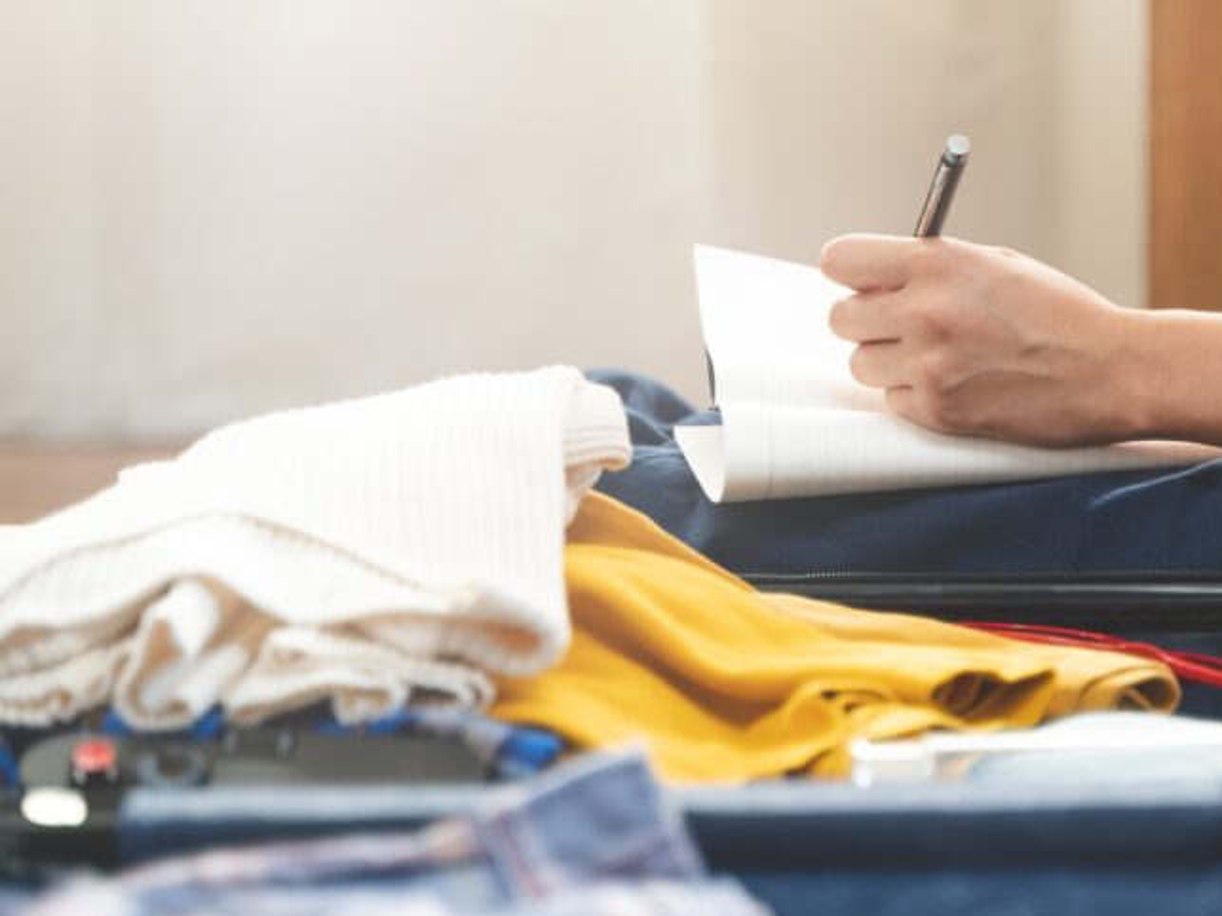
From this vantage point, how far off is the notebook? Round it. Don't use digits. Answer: one hundred seventeen centimetres
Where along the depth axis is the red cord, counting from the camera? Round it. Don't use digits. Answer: one hundred three centimetres
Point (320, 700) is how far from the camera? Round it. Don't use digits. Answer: ninety-one centimetres
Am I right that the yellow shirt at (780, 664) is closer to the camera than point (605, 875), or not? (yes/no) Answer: no
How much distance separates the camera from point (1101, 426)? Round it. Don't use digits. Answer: one hundred seventeen centimetres
